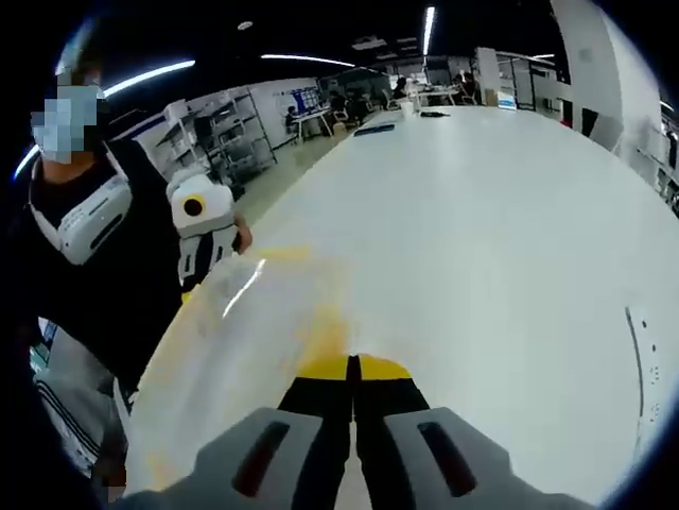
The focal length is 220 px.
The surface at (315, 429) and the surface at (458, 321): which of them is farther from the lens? the surface at (458, 321)
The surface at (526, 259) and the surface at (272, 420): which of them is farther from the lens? the surface at (526, 259)
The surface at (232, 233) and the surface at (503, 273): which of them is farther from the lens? the surface at (232, 233)
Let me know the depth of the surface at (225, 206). about 20.0 cm
